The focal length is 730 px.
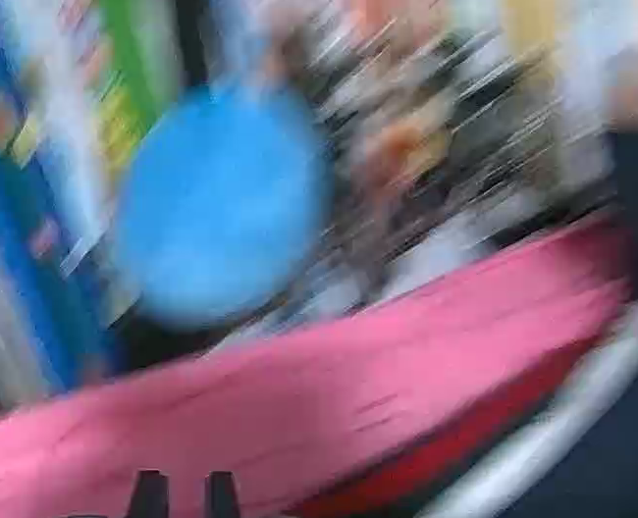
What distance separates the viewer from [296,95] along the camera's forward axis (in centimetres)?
27.2

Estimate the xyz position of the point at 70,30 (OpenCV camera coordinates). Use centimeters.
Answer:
(-7.8, -7.6, 22.1)

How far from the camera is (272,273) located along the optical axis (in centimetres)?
23.6

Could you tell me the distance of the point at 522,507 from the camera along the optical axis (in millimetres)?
177

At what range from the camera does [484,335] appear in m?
0.246

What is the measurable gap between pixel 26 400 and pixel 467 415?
15.9 cm

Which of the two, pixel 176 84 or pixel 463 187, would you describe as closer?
pixel 176 84

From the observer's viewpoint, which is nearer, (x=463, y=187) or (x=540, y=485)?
(x=540, y=485)

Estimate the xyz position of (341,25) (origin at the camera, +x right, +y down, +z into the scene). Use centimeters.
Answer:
(1.0, -9.0, 27.2)

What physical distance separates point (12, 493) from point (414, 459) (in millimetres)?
129

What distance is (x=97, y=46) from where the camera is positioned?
8.95 inches

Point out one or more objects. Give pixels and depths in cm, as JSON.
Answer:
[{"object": "blue pom-pom", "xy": [219, 209], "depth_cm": 22.1}]

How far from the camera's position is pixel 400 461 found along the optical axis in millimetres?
204

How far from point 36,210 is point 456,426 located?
0.506 ft

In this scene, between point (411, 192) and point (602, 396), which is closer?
point (602, 396)

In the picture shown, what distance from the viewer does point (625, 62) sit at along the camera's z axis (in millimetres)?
311

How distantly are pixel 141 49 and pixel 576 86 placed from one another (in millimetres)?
197

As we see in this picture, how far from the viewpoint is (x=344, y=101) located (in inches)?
11.06
